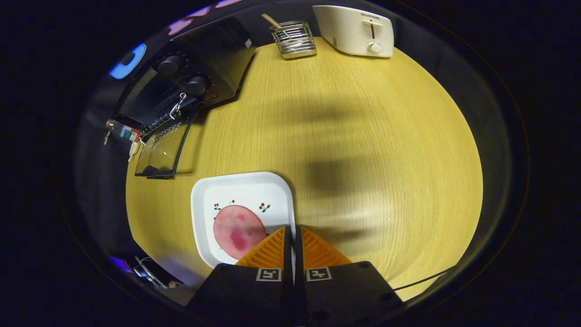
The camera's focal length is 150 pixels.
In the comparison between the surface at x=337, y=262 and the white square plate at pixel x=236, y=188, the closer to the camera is the surface at x=337, y=262.
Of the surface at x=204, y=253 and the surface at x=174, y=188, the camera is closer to the surface at x=204, y=253.
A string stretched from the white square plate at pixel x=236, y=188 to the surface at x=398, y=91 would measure thirty centimetres.
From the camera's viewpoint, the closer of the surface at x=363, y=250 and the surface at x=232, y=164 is the surface at x=363, y=250.
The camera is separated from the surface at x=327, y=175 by sixteen centimetres.
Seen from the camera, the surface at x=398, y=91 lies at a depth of sixteen centimetres.
